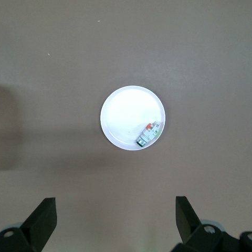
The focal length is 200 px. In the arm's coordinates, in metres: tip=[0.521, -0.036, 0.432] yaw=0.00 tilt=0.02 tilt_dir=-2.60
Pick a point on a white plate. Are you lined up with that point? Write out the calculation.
White plate: at (128, 112)
Going straight down, the gripper lands at: (126, 128)
Error right in the image ~ 0.005 m
Error up in the image ~ 0.046 m
Image right, in the arm's axes = (cos(yaw), sin(yaw)) = (cos(0.00), sin(0.00)) = (1.000, 0.000)
Image up, in the arm's axes = (-sin(yaw), cos(yaw)) = (0.000, 1.000)
Move = error right * image right + error up * image up = 0.005 * (1.000, 0.000) + 0.046 * (0.000, 1.000) = (0.005, 0.046) m
New position = tip + move = (0.521, -0.036) + (0.005, 0.046) = (0.526, 0.010) m
Length of the move = sqrt(0.005**2 + 0.046**2) = 0.046 m
Lined up (within 0.02 m)? 0.046 >= 0.02, so no
